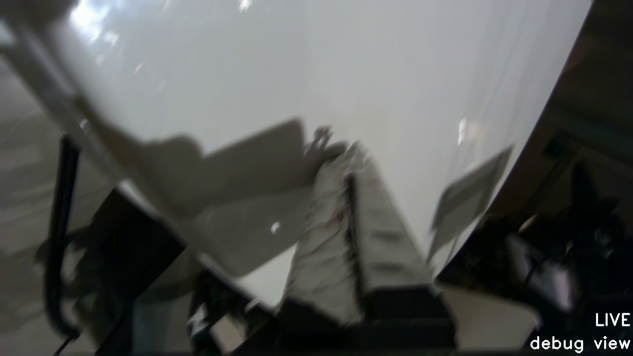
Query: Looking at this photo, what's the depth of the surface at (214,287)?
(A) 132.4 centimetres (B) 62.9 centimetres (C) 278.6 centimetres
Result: (B) 62.9 centimetres
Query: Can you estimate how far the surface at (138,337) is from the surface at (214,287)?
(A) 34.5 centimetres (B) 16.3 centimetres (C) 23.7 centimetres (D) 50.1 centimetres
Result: (B) 16.3 centimetres
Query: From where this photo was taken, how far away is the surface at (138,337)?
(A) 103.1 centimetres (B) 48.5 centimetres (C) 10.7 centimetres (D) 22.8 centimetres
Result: (B) 48.5 centimetres
